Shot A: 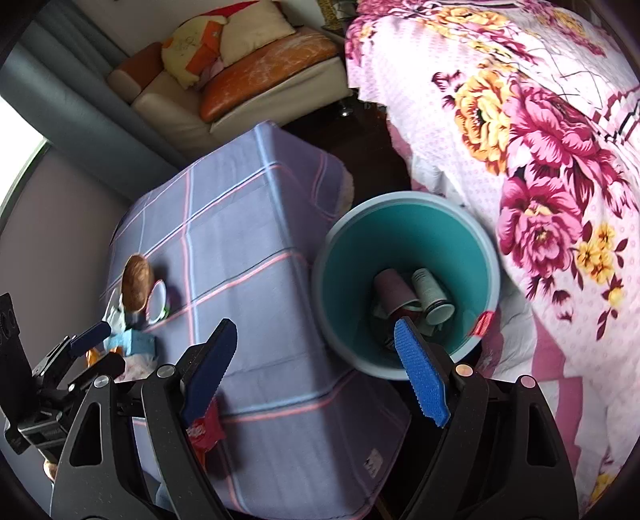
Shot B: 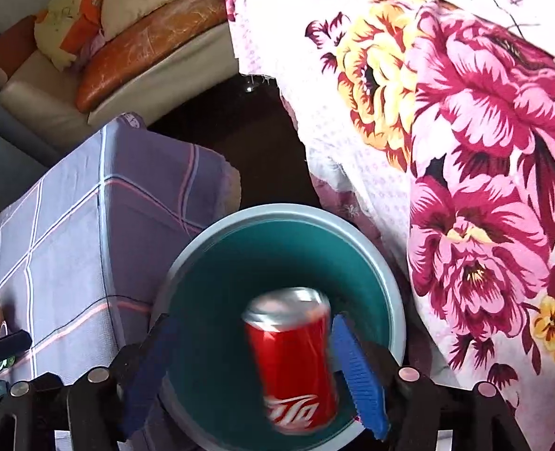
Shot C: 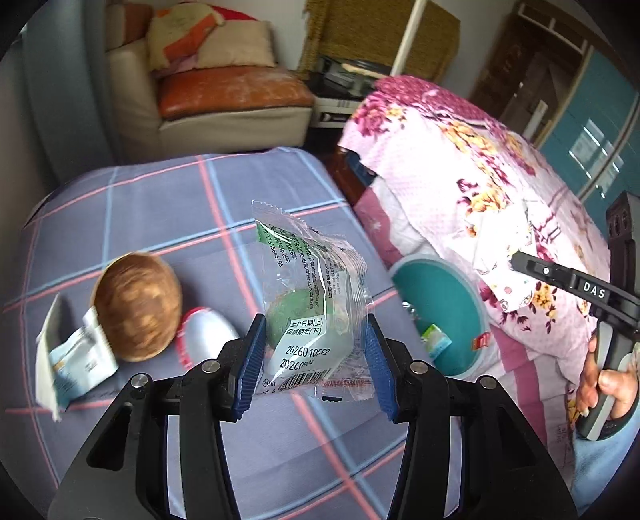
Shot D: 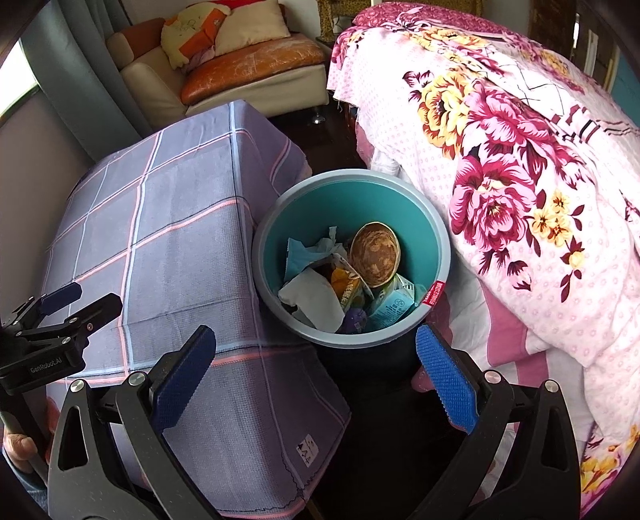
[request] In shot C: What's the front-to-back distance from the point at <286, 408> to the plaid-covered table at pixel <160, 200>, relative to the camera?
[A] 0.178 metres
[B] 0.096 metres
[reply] [B] 0.096 metres
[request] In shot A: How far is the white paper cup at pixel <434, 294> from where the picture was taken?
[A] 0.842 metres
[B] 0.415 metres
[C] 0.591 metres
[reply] [B] 0.415 metres
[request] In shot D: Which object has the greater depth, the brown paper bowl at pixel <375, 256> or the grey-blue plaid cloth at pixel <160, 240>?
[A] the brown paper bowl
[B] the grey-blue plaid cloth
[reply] [A] the brown paper bowl
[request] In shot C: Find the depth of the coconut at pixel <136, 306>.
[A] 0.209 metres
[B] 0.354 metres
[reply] [A] 0.209 metres
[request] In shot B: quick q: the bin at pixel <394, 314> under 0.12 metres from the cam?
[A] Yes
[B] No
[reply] [B] No
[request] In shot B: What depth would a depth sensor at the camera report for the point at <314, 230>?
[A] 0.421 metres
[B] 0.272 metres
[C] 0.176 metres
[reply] [B] 0.272 metres
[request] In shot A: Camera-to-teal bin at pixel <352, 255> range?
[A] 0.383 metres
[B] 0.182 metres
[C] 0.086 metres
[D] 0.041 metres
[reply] [A] 0.383 metres
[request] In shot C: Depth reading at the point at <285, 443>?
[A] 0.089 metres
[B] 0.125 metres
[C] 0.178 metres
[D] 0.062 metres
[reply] [C] 0.178 metres
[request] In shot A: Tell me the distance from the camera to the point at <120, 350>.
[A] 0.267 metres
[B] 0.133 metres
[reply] [A] 0.267 metres
